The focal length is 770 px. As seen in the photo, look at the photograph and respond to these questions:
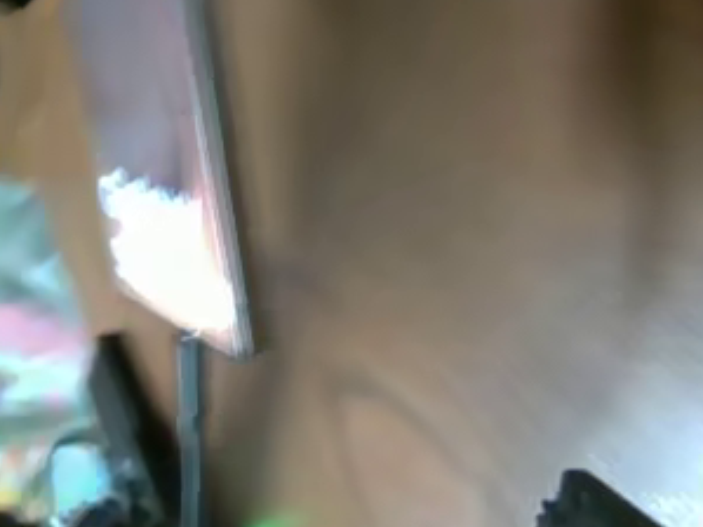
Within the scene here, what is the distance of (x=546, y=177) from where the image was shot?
0.279 metres

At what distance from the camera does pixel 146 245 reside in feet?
0.676

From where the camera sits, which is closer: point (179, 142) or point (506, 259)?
point (179, 142)

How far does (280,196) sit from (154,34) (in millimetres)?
258

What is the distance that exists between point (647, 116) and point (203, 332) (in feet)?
0.514

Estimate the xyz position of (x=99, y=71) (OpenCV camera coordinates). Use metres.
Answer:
(-0.066, -0.050, 0.198)

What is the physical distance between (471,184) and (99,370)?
40.0 centimetres

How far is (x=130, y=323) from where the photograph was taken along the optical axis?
602 mm

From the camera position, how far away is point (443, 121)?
0.321 meters

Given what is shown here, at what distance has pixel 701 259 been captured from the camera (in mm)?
233

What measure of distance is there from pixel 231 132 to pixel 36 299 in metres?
0.940

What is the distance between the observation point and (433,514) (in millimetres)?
323

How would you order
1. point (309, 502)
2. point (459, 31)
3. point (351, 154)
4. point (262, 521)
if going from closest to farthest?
point (459, 31) < point (351, 154) < point (309, 502) < point (262, 521)

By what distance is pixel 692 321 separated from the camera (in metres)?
0.235

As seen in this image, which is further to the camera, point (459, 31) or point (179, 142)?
point (459, 31)

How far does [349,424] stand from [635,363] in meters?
0.159

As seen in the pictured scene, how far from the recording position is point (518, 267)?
0.946 feet

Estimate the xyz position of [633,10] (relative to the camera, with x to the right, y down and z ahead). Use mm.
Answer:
(91, -82, 252)

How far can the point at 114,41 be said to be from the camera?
0.606 feet

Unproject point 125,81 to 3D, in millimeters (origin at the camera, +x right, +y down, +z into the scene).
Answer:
(-56, -45, 187)

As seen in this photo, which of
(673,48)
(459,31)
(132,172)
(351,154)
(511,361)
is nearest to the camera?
(132,172)

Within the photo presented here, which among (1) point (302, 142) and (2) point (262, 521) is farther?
(2) point (262, 521)

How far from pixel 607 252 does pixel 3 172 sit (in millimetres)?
803
